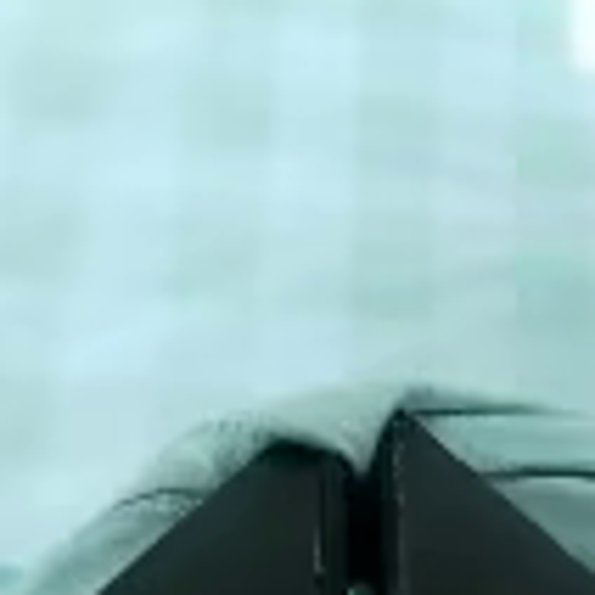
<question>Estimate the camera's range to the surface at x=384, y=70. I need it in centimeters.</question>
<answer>62.4 centimetres</answer>
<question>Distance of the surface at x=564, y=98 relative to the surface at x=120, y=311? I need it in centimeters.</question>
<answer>23.6 centimetres</answer>
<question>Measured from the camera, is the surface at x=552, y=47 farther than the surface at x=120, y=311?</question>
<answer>yes</answer>
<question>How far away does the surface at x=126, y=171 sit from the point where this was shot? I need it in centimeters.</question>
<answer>58.3 centimetres</answer>
